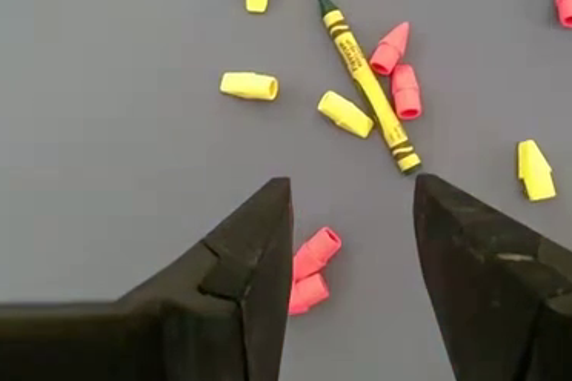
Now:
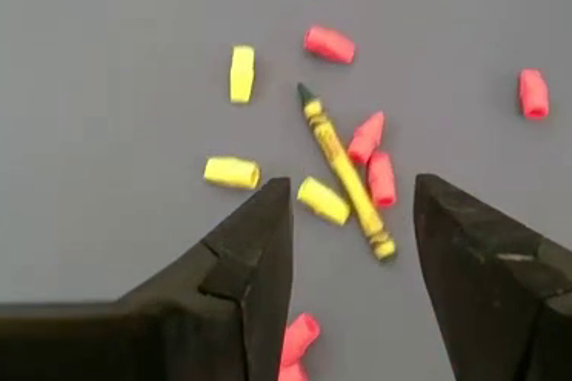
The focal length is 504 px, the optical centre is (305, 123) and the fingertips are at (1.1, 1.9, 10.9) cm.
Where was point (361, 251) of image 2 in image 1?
[385, 163]
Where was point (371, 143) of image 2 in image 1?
[395, 54]
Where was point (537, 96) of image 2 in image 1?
out of view
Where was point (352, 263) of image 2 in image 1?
[375, 178]
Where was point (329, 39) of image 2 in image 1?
out of view
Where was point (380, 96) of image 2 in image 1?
[405, 4]
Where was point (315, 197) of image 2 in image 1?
[336, 109]
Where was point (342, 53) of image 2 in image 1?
out of view
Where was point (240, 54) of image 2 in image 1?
out of view
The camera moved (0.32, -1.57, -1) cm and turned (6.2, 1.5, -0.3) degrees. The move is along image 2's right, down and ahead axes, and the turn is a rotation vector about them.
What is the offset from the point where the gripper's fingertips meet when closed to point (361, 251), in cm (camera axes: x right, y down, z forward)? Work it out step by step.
Same point in image 1: (385, 163)
Lens distortion: small
Corrected for the turn = (385, 163) rotated by (-6.2, -1.5, 0.3) degrees = (372, 219)
Shift in y = 219 - 251 = -32 px
Pixels from centre = 219 - 123 = 96 px
Depth = (focal length · move down - pixels from centre · move ahead) / shift = (504 · (-1.57) - 96 · (-1)) / (-32) = (-791.28 - (-96)) / (-32) = -695.28 / (-32) = 21.7 cm
Right of the camera = (x - centre x) · depth / focal length = (361 - 305) · 21.7 / 504 = 2.4 cm
Down from the camera = (y - centre y) · depth / focal length = (251 - 123) · 21.7 / 504 = 5.5 cm
Offset = (right, down, depth) - fingertips = (2.4, 5.5, 21.7) - (1.1, 1.9, 10.9) = (1.3, 3.6, 10.8) cm
Would closing now pinch that exact spot? no
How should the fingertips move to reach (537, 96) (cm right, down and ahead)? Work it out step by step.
Same point in image 1: out of view, so can't triangulate
Depth ≈ 24.1 cm
Right of the camera = (x - centre x) · depth / focal length = (537 - 305) · 24.1 / 504 = 11.1 cm
Down from the camera = (y - centre y) · depth / focal length = (96 - 123) · 24.1 / 504 = -1.3 cm
Offset = (right, down, depth) - fingertips = (11.1, -1.3, 24.1) - (1.1, 1.9, 10.9) = (10.0, -3.2, 13.2) cm
Would closing now pinch that exact spot? no
